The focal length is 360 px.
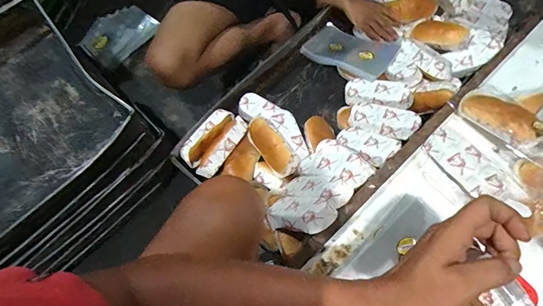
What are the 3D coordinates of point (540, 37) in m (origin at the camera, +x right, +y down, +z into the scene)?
(0.579, -0.250, 0.770)

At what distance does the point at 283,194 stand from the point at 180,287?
37.8cm

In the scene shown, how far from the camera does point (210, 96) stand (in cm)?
108.3

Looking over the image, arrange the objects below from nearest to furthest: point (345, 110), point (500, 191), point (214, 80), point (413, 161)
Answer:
1. point (500, 191)
2. point (413, 161)
3. point (345, 110)
4. point (214, 80)

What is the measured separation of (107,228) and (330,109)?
0.609 meters

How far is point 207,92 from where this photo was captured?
3.493 ft

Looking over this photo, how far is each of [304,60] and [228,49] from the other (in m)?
0.211

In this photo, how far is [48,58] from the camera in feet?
2.726

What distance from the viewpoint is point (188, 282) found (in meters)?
0.354

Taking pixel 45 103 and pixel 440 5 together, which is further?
pixel 440 5

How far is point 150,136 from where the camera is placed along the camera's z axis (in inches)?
29.04

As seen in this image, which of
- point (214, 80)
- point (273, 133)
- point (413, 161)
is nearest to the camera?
point (413, 161)

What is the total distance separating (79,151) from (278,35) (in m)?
0.585

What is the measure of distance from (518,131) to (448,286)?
43.1cm

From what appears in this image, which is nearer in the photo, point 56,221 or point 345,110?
point 56,221

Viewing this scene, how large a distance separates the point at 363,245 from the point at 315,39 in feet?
1.909

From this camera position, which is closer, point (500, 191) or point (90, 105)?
point (500, 191)

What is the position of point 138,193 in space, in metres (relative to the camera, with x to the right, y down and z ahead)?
(-0.321, 0.097, 0.866)

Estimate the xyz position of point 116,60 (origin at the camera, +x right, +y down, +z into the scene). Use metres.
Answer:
(-0.519, -0.312, 1.187)

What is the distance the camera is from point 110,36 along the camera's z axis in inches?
48.34

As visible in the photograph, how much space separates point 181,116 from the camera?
3.590 feet

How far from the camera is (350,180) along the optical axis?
62.3 centimetres

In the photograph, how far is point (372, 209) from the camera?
61.4 centimetres
